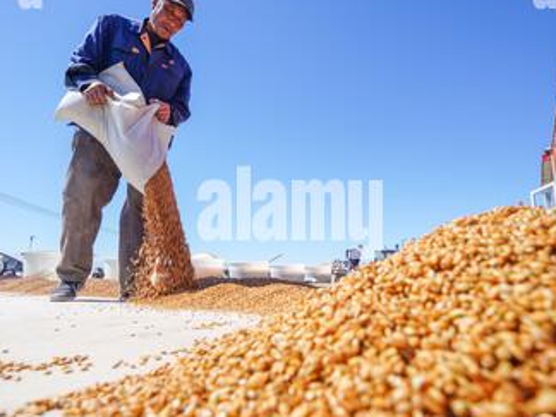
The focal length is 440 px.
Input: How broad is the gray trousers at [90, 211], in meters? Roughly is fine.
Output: 0.43 m
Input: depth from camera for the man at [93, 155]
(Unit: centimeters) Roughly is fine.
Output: 238 cm
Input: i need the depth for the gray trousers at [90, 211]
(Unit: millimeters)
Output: 2414 mm
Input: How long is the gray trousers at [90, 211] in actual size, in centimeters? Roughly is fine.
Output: 87 cm
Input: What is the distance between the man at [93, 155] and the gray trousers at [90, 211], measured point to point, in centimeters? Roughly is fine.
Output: 31 cm
